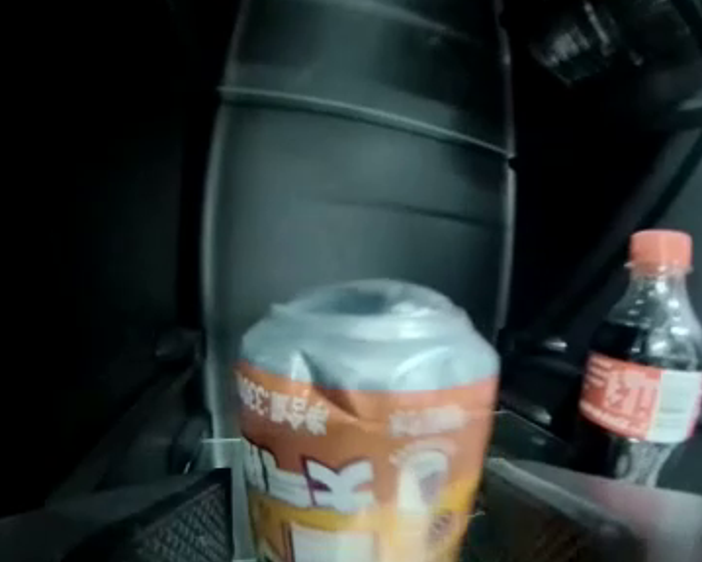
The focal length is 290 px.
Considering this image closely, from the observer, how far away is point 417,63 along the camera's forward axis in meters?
0.253

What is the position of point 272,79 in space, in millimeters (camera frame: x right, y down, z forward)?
(-64, -166, 221)

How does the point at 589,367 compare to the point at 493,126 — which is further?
the point at 493,126

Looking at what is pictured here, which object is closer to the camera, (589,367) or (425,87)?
(589,367)

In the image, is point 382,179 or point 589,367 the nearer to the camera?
point 589,367

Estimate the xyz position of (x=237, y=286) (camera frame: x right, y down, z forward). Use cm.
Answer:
(-8.7, 0.3, 22.0)

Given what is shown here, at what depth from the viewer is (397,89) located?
249 millimetres

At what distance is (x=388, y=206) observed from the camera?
0.824 ft

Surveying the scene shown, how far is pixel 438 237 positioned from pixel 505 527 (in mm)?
237

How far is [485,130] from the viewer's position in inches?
10.71

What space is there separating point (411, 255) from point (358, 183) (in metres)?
0.076

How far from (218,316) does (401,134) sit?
0.714 feet

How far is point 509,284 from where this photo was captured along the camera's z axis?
10.83 inches

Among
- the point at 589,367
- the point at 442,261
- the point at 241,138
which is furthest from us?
the point at 442,261

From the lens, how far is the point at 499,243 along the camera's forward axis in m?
0.278

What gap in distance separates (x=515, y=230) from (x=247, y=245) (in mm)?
250

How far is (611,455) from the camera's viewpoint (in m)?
0.095

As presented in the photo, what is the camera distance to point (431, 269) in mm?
261

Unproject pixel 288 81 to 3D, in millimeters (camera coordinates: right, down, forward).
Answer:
(-52, -166, 224)

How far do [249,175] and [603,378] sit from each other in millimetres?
260

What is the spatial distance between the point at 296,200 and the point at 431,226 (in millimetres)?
119

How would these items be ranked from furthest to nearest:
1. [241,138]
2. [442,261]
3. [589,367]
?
[442,261] > [241,138] > [589,367]

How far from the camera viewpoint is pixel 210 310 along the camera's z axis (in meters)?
0.213
